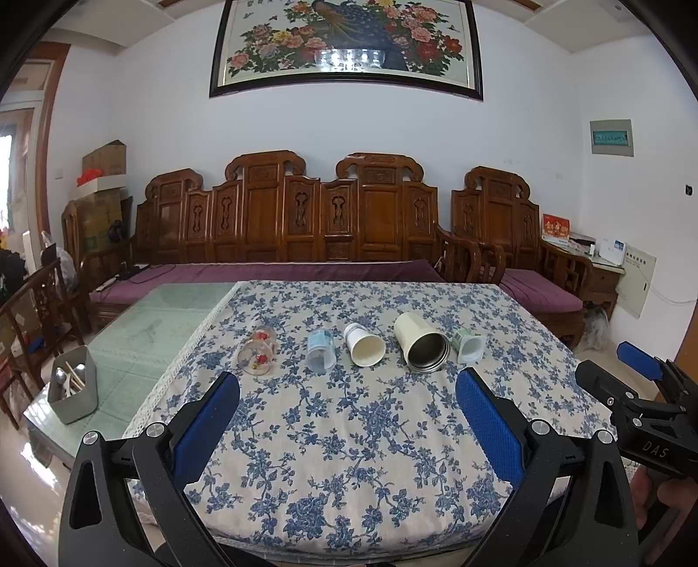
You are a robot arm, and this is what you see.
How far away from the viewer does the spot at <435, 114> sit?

133.9 centimetres

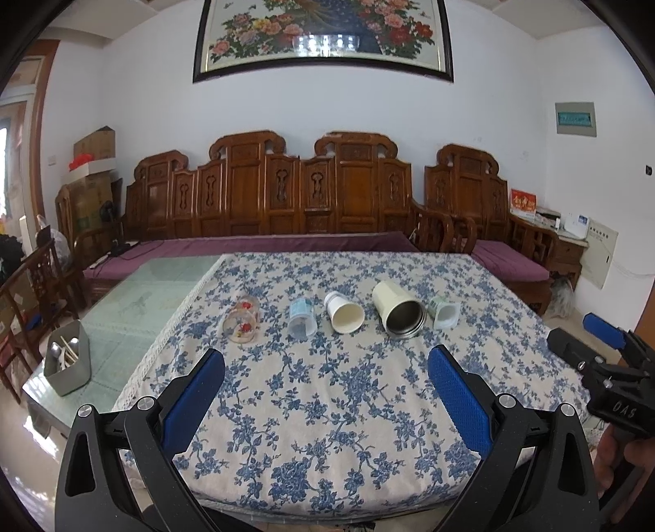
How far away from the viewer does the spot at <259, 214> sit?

149.6 centimetres

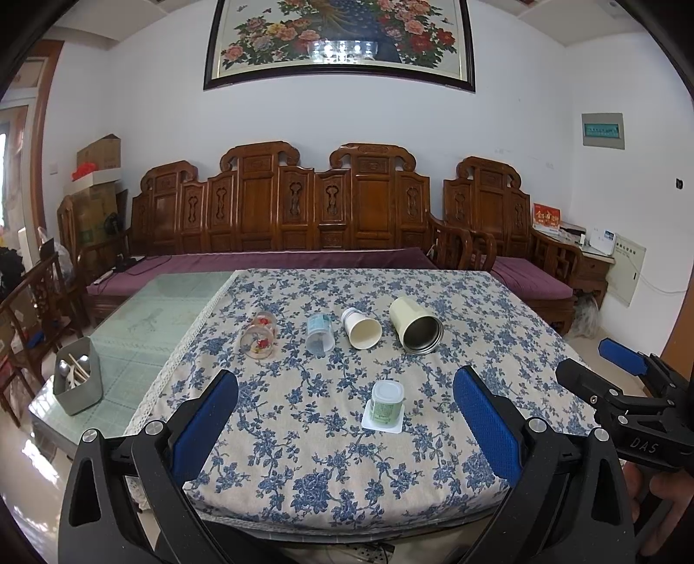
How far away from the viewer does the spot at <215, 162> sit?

143.8 centimetres

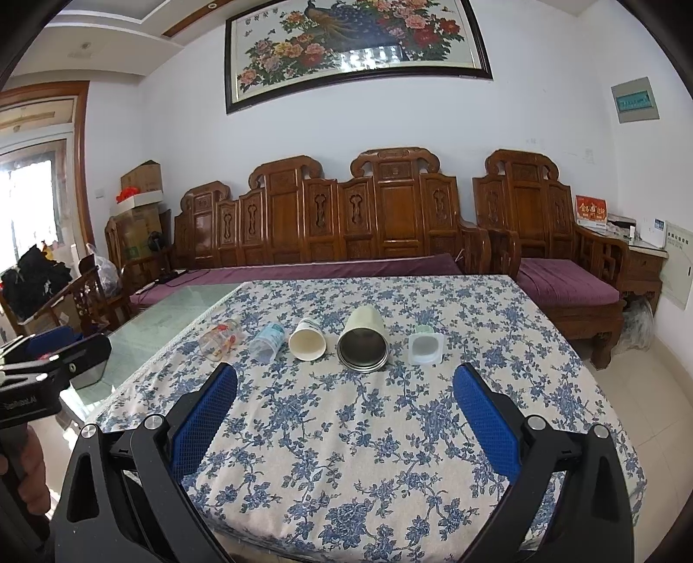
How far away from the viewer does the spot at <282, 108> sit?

143.1 centimetres

